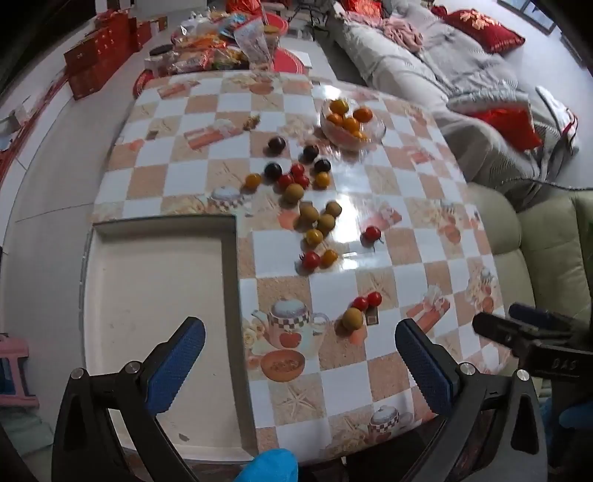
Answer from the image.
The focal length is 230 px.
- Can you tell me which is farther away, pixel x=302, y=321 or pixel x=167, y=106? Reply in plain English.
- Pixel x=167, y=106 is deeper.
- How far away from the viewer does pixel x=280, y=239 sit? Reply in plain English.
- It's roughly 30.3 cm from the lens.
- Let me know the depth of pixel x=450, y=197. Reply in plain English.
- Maybe 42.0 cm.
